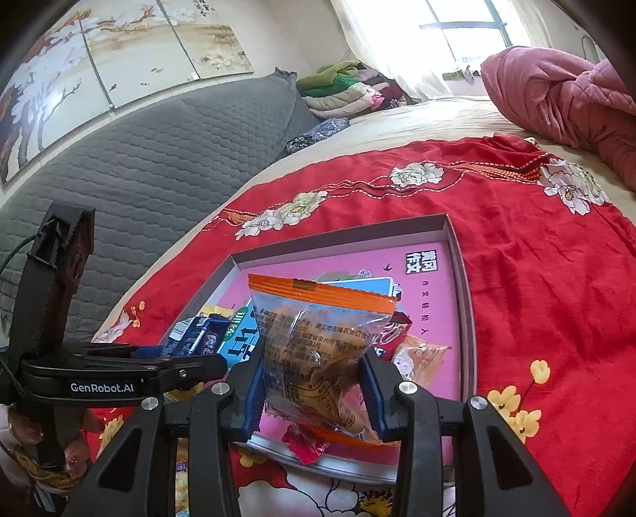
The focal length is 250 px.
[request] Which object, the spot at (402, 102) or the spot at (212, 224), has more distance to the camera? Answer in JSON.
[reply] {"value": "spot at (402, 102)"}
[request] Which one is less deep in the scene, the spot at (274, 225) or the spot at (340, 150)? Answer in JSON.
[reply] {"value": "spot at (274, 225)"}
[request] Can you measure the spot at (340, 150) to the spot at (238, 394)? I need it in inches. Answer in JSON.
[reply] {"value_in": 31.4}
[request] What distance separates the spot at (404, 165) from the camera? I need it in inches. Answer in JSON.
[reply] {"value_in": 15.8}
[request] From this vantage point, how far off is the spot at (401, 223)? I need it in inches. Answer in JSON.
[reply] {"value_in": 9.3}
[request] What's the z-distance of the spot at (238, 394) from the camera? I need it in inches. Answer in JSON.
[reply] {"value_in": 3.0}
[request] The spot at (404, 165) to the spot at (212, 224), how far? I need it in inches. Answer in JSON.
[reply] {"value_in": 19.4}
